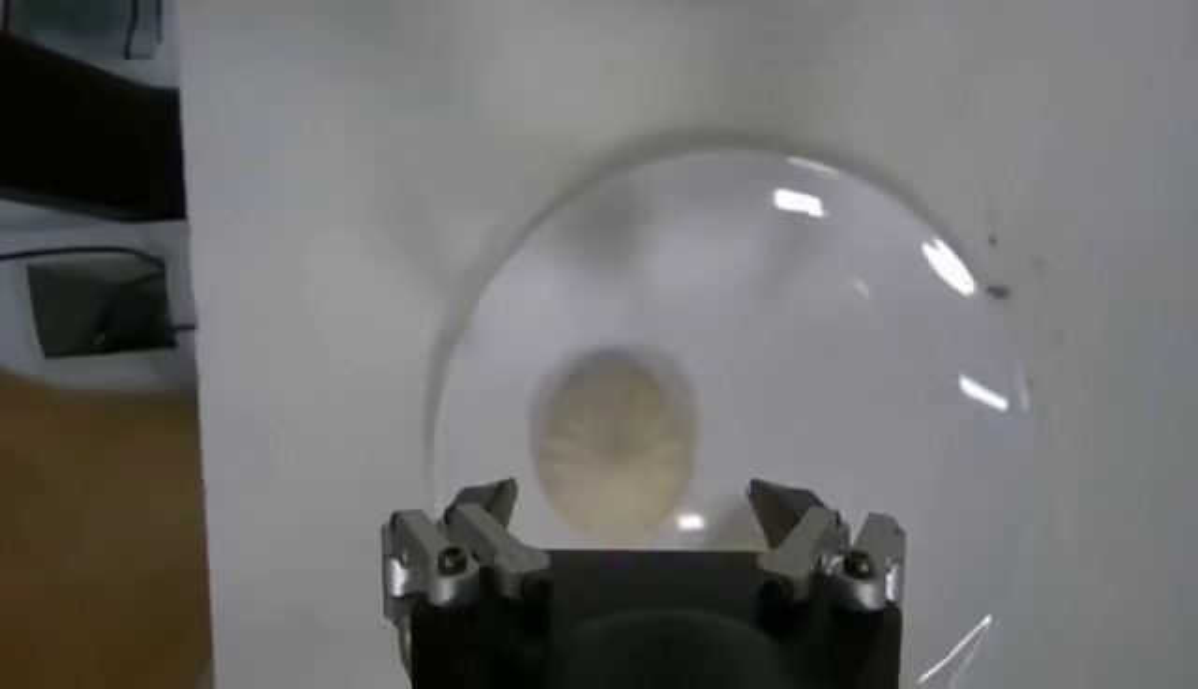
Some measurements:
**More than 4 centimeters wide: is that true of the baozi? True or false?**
True.

